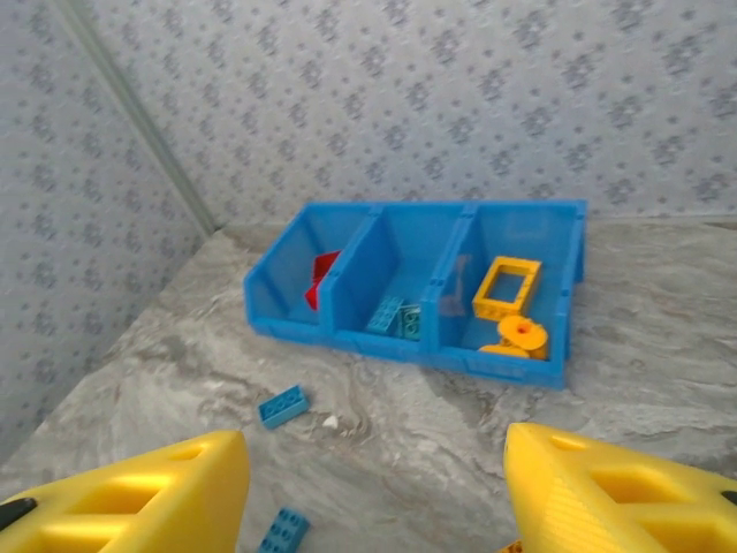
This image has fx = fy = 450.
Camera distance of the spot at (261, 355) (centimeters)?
71.4

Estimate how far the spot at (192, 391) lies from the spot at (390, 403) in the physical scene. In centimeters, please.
32.9

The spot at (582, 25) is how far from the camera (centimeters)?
56.5

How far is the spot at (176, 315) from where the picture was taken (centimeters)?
86.7

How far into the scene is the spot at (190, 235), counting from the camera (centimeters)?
108.7

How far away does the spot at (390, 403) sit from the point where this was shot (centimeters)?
57.5

